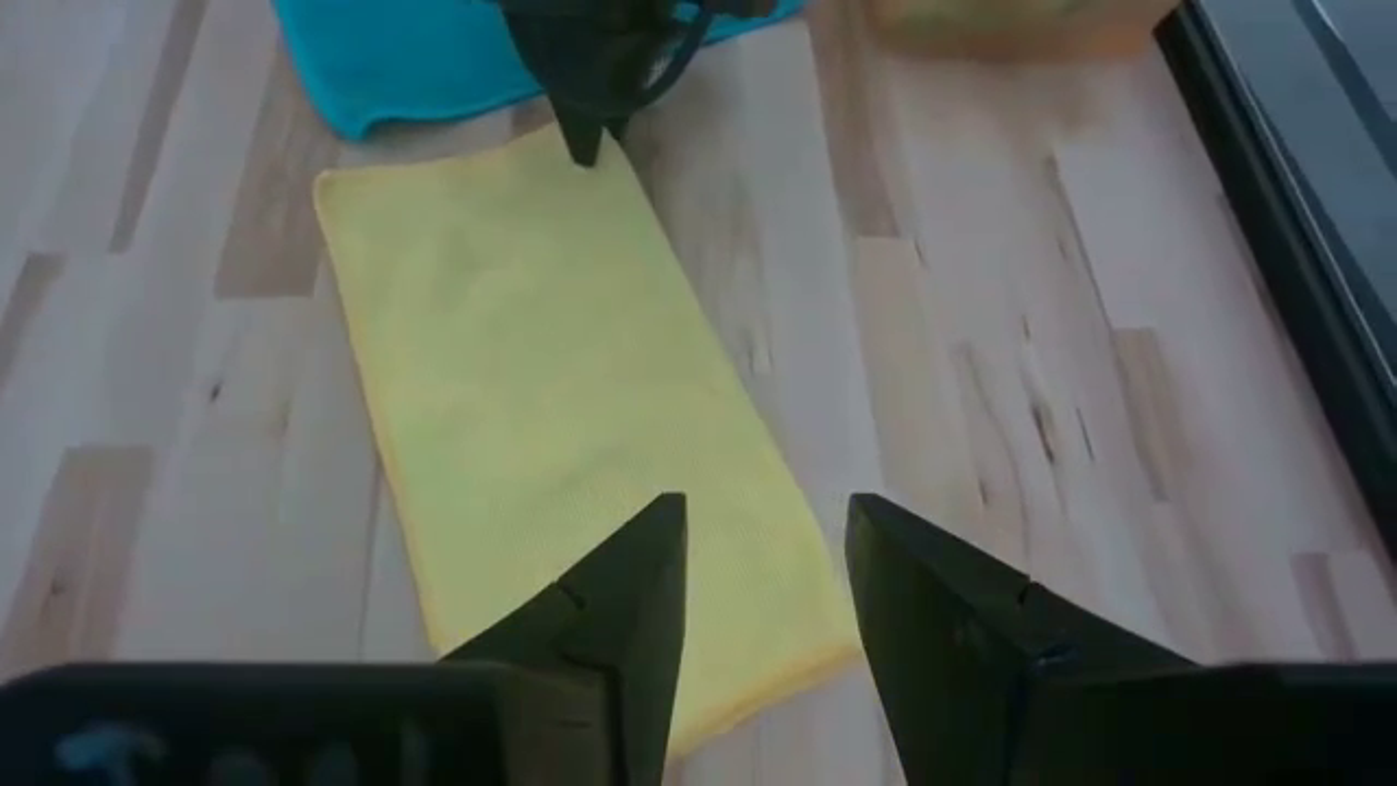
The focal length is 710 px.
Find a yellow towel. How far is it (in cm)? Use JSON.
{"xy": [559, 407], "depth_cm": 32.0}
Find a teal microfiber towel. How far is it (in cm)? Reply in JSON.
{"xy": [400, 62], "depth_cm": 39.3}
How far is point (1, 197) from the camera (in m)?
0.344
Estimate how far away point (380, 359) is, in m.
0.323
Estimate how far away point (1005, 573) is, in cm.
7.7
